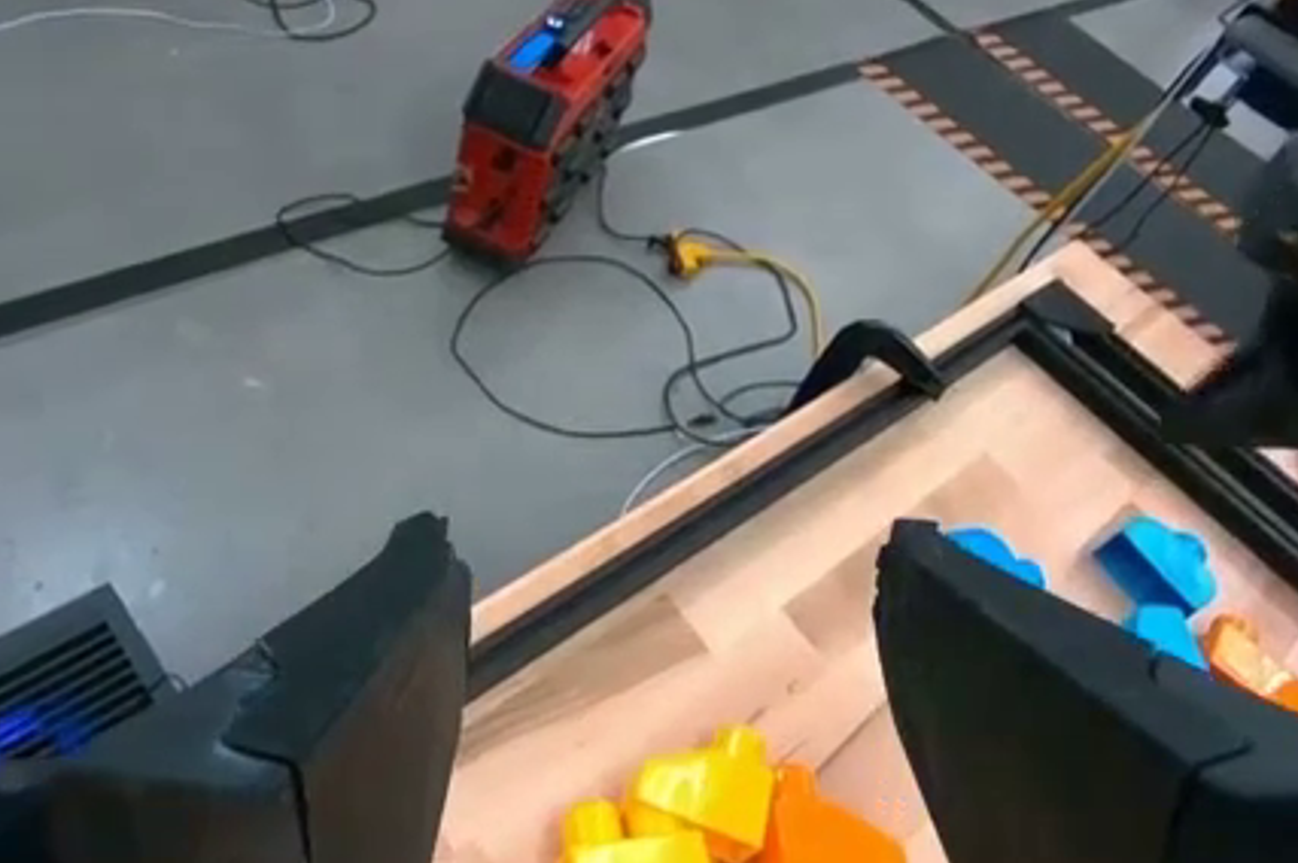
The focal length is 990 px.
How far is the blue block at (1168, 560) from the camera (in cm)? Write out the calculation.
Real size ≈ 5.9 cm
Edge pixels: (1130, 598), (1193, 536)
Size in the image = √((1193 - 1130)² + (598 - 536)²) = 88 px
Distance from the camera = focal length × real size / size in the image = 990 × 5.9 / 88 = 66.4 cm
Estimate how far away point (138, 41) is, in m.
2.059
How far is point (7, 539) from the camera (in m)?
1.337
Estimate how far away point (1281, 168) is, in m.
0.349
